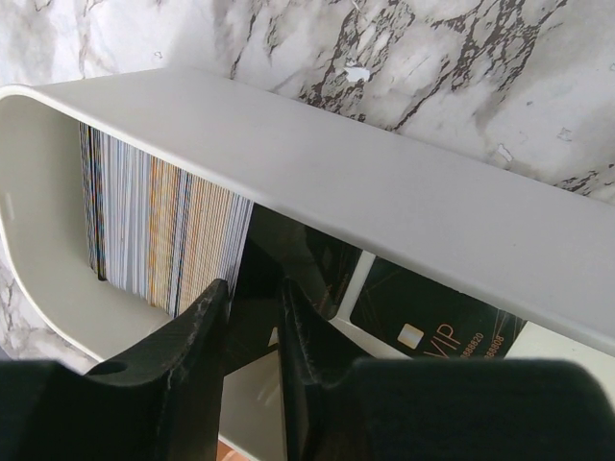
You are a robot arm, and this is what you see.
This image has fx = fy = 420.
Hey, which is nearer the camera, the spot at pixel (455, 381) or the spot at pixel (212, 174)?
The spot at pixel (455, 381).

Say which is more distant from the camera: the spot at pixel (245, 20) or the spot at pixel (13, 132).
The spot at pixel (245, 20).

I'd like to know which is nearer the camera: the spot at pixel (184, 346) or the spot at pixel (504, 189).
The spot at pixel (184, 346).

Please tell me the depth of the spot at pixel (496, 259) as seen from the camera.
0.090 m.

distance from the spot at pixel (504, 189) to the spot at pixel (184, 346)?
0.101 m.

